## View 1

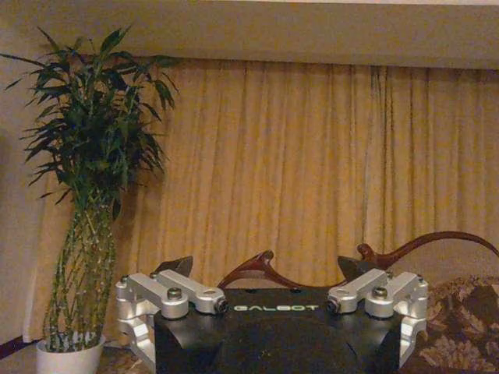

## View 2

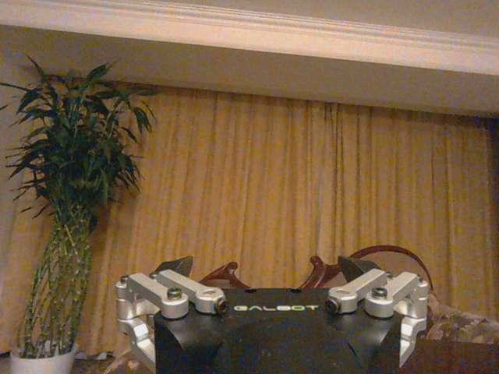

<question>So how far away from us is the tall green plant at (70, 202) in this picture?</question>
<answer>1.85 m.</answer>
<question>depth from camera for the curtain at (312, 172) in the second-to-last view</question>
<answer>2.36 m or so.</answer>
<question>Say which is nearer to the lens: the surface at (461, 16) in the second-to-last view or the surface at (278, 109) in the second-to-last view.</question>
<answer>The surface at (461, 16) in the second-to-last view.</answer>
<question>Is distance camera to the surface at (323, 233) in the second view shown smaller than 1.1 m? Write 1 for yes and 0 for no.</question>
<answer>0</answer>
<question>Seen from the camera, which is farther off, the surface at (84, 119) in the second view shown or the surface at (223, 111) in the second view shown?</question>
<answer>The surface at (223, 111) in the second view shown is further.</answer>
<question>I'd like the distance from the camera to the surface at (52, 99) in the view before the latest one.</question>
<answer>2.32 m from the camera.</answer>
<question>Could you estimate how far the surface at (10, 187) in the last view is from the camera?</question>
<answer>The depth is 2.40 m.</answer>
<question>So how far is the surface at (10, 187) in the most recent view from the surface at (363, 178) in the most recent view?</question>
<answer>Roughly 2.91 m in a straight line.</answer>
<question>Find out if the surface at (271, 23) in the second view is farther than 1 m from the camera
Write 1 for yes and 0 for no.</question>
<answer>1</answer>
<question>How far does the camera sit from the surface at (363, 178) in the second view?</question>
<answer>Close to 2.74 m.</answer>
